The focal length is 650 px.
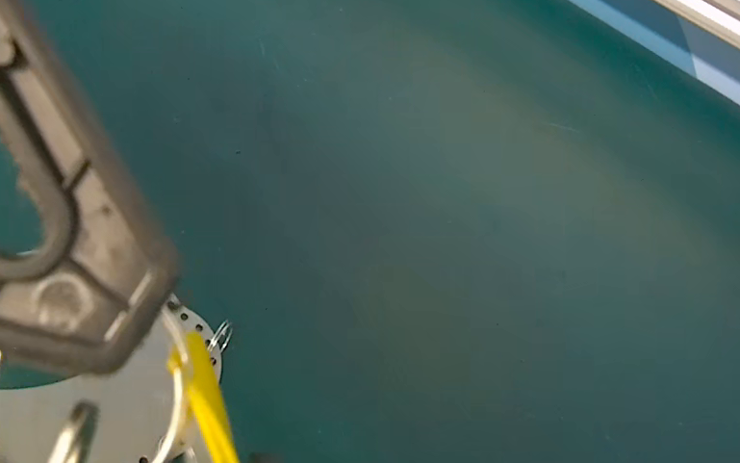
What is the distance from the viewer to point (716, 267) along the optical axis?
458 mm

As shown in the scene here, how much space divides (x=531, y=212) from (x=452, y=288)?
83 mm

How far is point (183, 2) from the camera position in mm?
457

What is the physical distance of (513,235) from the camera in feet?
1.401

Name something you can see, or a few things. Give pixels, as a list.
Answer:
- yellow tag [216, 429]

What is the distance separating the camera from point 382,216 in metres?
0.407

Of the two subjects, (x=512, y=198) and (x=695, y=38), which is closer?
(x=512, y=198)

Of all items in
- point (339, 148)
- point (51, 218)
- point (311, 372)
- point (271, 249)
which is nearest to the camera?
point (51, 218)

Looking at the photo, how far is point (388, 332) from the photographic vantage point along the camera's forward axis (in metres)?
0.368

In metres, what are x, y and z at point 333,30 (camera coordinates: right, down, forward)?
(-0.029, -0.145, 0.484)

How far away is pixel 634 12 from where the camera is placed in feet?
1.839

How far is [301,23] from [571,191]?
21.5 cm

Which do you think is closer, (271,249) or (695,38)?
(271,249)

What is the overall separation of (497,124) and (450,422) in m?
0.205

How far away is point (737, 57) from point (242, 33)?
37.3cm

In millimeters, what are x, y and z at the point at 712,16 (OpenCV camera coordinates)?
(227, -141, 485)

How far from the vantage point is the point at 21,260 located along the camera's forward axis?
2.62 inches

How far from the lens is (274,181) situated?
398 millimetres
